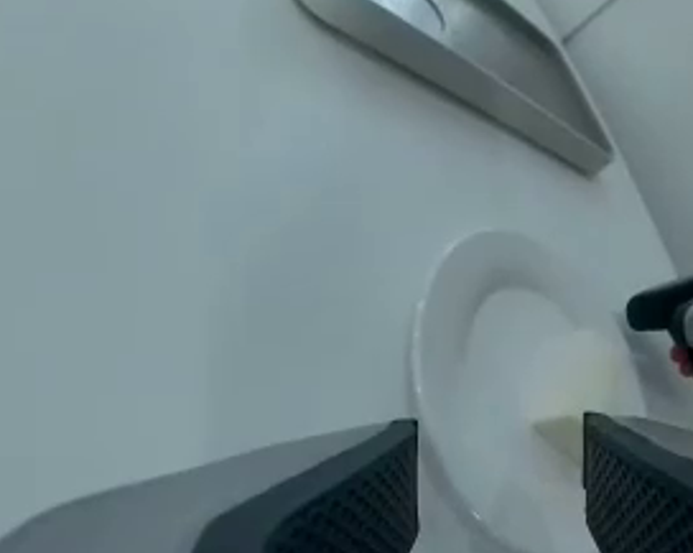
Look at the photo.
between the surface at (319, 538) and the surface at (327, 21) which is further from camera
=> the surface at (327, 21)
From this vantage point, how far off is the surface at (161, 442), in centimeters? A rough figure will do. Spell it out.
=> ten centimetres
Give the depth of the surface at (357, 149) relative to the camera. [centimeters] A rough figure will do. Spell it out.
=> eighteen centimetres
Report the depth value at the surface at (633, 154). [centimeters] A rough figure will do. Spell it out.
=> fifty-two centimetres
